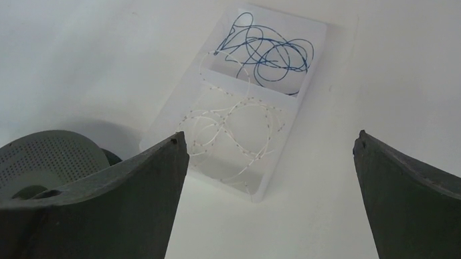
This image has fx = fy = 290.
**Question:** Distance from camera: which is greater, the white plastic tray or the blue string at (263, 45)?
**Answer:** The blue string.

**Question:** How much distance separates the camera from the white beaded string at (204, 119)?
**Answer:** 17.8 inches.

